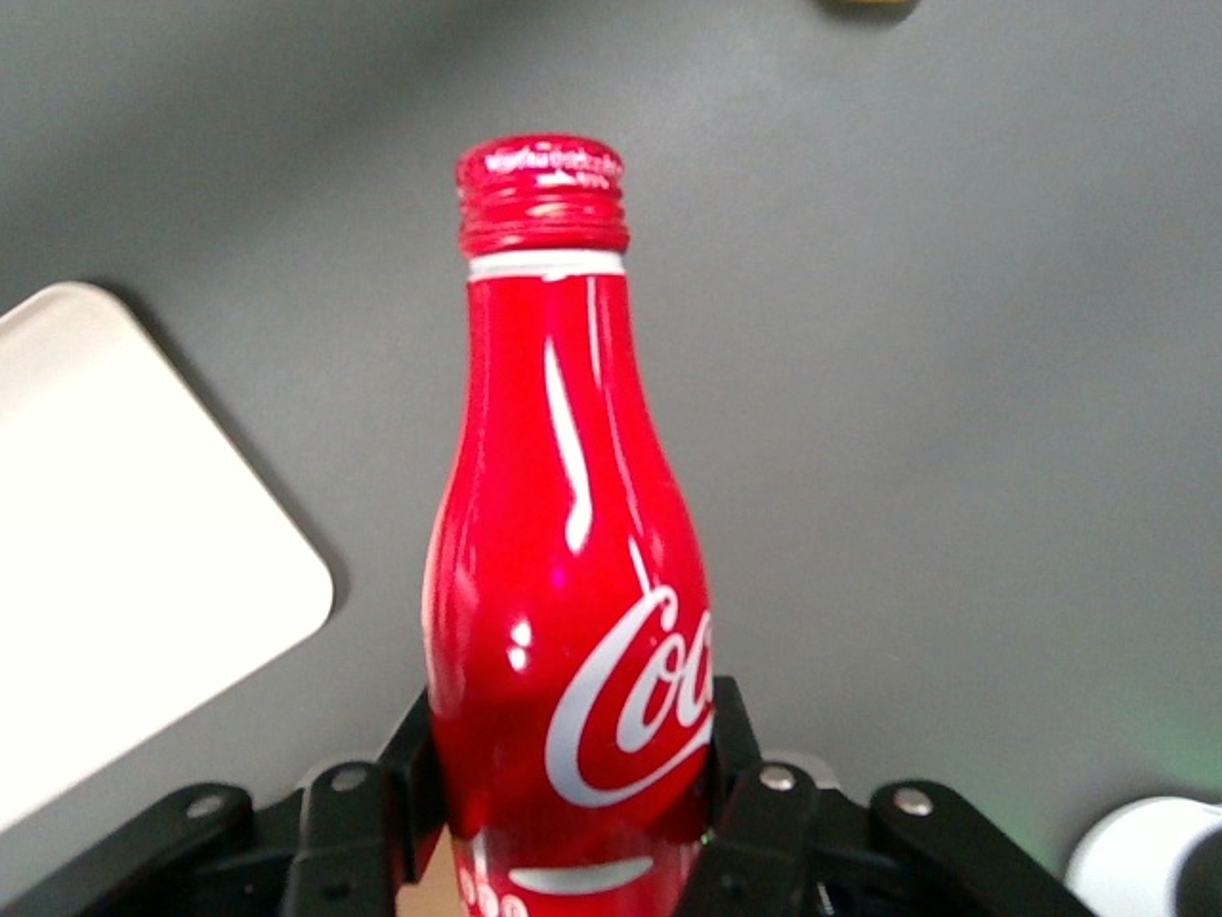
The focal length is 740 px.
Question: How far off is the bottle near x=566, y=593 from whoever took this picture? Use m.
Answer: 0.11

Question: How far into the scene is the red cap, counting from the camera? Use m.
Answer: 0.11

